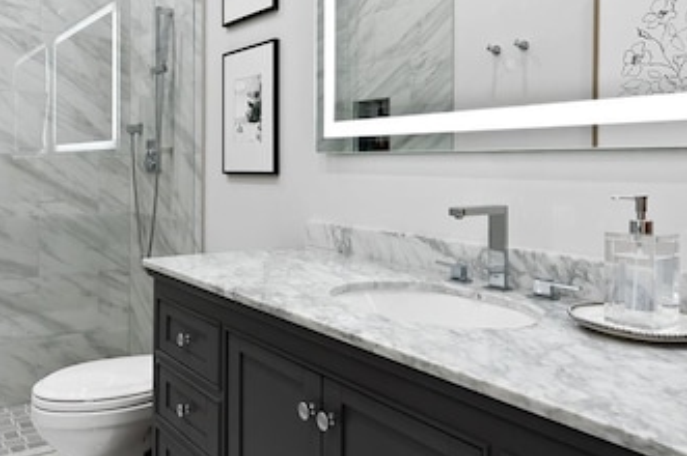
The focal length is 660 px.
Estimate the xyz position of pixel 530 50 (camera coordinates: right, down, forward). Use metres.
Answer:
(0.39, -0.38, 1.42)

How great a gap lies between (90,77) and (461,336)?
219cm

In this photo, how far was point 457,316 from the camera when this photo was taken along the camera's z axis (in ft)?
4.69

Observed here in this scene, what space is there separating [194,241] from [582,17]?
1.75 m

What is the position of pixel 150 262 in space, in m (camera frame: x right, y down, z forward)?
(-0.51, 0.09, 1.69)

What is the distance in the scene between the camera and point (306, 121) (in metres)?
2.05

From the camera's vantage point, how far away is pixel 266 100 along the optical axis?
2168 millimetres

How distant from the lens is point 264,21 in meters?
2.18

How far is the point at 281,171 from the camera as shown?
216 centimetres

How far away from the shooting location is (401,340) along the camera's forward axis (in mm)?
991

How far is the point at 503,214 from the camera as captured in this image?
1430 millimetres

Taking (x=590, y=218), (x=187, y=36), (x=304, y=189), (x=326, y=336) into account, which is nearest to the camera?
(x=326, y=336)

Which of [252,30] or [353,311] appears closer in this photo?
[353,311]

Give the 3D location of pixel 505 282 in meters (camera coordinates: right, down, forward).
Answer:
(0.33, 0.11, 1.43)

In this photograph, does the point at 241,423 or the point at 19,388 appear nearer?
the point at 241,423

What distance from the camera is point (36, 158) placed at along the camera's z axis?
9.00 ft

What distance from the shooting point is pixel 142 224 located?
2890 mm

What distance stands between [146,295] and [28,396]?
71 centimetres

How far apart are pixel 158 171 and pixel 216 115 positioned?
0.47 m

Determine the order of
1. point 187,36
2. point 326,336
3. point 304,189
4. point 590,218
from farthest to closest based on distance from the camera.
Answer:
point 187,36, point 304,189, point 590,218, point 326,336

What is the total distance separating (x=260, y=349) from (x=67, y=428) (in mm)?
980

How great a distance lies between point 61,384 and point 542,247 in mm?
1514
